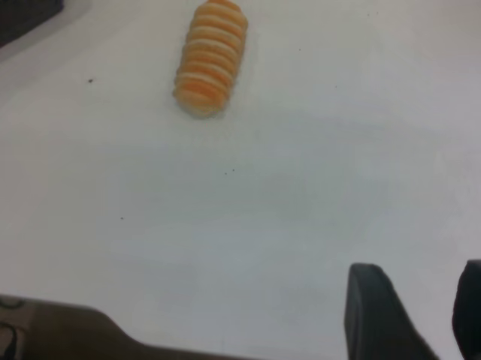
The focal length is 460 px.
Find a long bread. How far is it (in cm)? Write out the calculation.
Pixel: (210, 60)
Edges: (183, 50), (240, 65)
Size in pixels = sqrt((240 - 183)^2 + (65 - 50)^2) = 59 px
Actual size ≈ 6.4 cm
Depth = focal length * actual size / size in pixels = 460 * 6.4 / 59 = 49.9 cm
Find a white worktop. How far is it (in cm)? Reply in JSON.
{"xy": [285, 195], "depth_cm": 45.7}
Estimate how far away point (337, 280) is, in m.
0.420
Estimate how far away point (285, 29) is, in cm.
55.3
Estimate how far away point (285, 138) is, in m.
0.486
